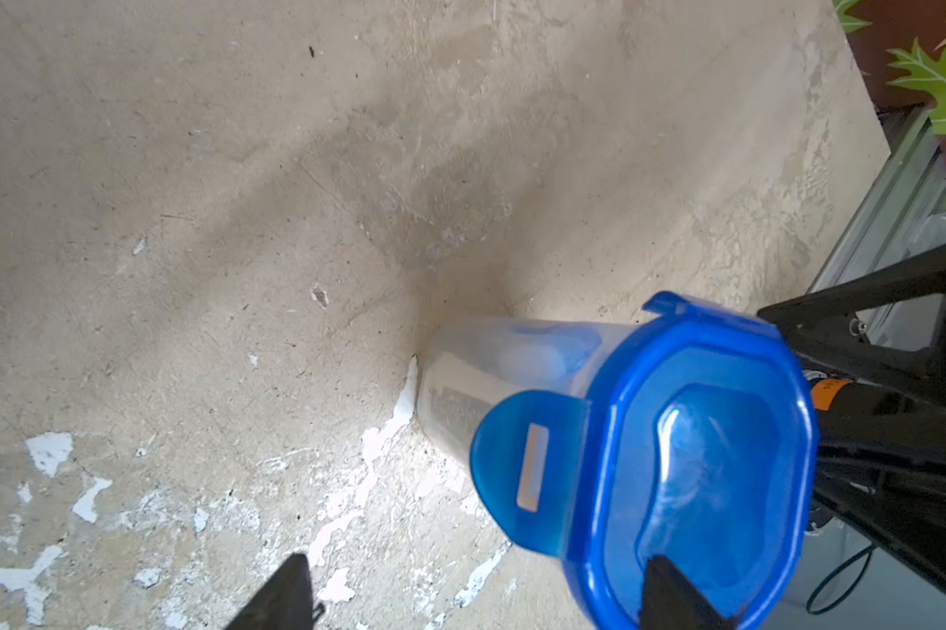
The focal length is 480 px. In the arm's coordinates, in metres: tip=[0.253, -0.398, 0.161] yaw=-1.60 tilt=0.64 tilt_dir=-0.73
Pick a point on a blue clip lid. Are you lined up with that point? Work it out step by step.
Blue clip lid: at (666, 465)
Where the gripper would land if lowered vertically: (343, 430)
Offset right in the picture ≈ 0.058 m
Offset up in the picture ≈ 0.013 m (as if seen from straight overhead; perspective puts the point's pixel below the landing spot)
Picture right, in the arm's axes = (cos(yaw), sin(yaw)) = (cos(-1.60), sin(-1.60)) = (-0.029, -1.000)
Picture up, in the arm's axes = (-sin(yaw), cos(yaw)) = (1.000, -0.029)
Move = offset right * picture right + offset up * picture up = 0.058 * (-0.029, -1.000) + 0.013 * (1.000, -0.029) = (0.011, -0.058) m
New position = tip + move = (0.253, -0.398) + (0.011, -0.058) = (0.264, -0.456) m
Length of the move = sqrt(0.011^2 + (-0.058)^2) = 0.059 m
Lined up (within 0.02 m)? 0.059 >= 0.02, so no
